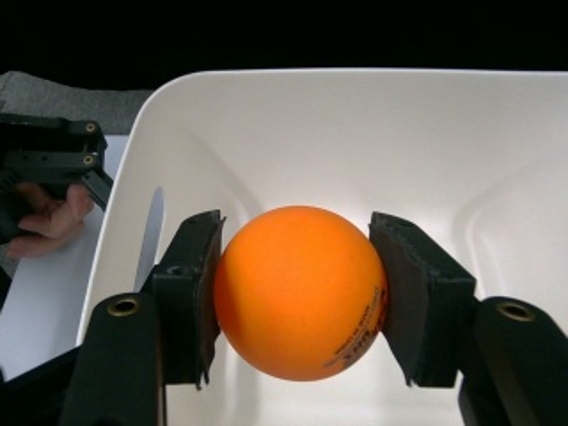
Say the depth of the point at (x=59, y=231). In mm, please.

I'd estimate 251 mm.

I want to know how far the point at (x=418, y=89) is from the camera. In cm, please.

The depth is 22.4 cm.

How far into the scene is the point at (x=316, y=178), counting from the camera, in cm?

Its depth is about 29.5 cm.

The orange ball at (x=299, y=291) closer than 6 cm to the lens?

no

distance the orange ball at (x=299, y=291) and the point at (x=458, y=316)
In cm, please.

Just about 3.0 cm.

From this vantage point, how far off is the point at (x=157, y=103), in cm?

The depth is 20.1 cm.

